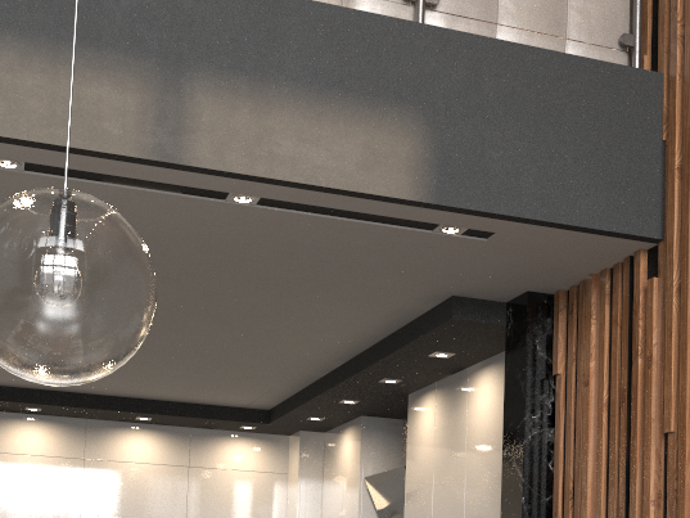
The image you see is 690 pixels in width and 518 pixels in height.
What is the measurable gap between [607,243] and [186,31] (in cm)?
160

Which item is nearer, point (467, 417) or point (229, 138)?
point (229, 138)

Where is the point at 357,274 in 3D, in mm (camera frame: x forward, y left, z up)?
(4585, -52, -64)

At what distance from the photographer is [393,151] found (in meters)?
3.79

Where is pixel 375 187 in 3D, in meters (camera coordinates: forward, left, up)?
(3.74, -0.10, 0.22)

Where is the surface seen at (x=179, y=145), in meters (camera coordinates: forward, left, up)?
(3.57, 0.50, 0.33)

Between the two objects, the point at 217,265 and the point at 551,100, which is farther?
the point at 217,265

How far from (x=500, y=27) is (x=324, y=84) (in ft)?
2.52

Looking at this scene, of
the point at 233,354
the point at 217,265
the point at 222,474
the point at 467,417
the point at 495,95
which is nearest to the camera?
the point at 495,95

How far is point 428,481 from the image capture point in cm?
600

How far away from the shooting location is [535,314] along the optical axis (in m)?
4.69

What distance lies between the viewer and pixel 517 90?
13.1 feet

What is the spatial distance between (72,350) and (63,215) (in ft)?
0.50

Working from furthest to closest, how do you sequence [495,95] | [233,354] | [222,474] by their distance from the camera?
[222,474] → [233,354] → [495,95]

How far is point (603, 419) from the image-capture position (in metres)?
4.19

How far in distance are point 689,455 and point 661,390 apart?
0.31 meters

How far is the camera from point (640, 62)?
4266 millimetres

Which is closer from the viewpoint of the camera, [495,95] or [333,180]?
[333,180]

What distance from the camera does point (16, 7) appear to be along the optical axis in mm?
3533

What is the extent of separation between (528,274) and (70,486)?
14.6 ft

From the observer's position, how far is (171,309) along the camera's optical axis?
524cm

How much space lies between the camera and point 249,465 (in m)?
8.15

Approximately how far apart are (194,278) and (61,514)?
11.9 ft
